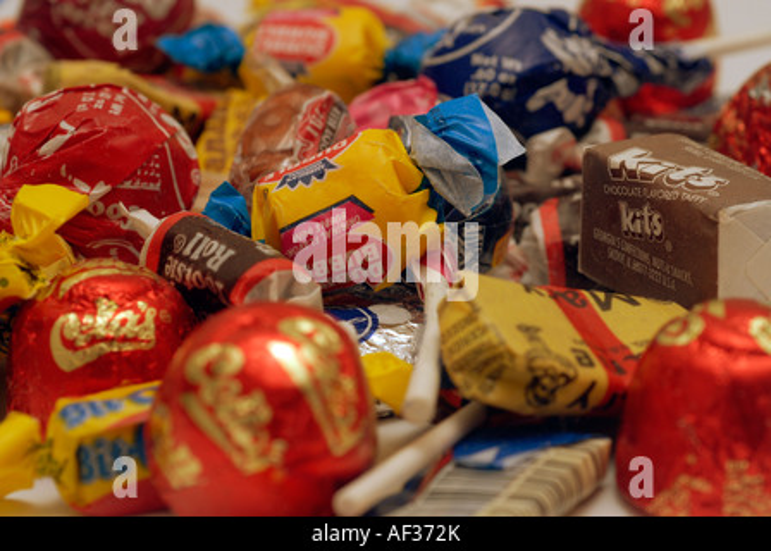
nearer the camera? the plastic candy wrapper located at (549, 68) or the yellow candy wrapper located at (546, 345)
the yellow candy wrapper
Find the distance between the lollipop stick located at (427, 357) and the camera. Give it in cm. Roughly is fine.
20 cm
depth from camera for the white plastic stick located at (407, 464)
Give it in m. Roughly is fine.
0.19 m
